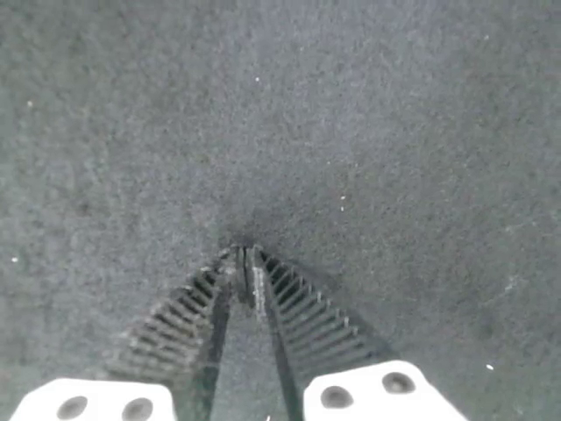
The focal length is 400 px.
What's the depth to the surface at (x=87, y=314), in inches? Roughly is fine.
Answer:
About 5 in from the camera.
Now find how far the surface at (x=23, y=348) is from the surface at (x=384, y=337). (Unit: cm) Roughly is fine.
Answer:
Approximately 11 cm.
